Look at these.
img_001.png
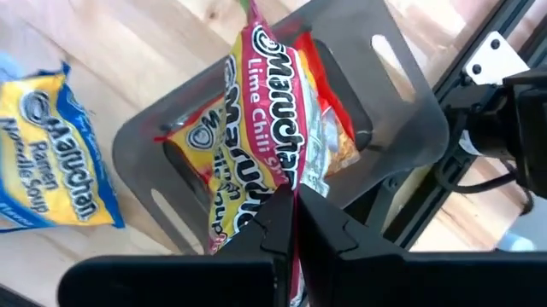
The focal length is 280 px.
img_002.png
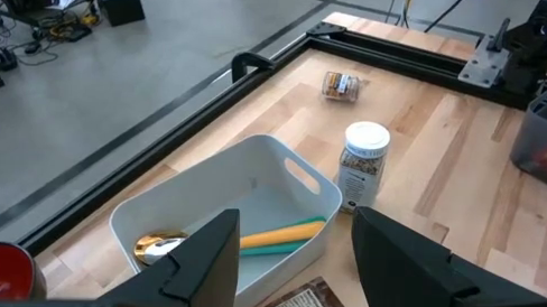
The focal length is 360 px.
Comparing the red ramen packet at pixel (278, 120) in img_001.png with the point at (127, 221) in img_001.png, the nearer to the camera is the red ramen packet at pixel (278, 120) in img_001.png.
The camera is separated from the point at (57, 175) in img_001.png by 180mm.
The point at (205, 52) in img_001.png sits 236mm from the camera.
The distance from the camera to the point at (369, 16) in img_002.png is 2884mm.
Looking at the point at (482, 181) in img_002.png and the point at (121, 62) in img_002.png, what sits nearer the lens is the point at (482, 181) in img_002.png.
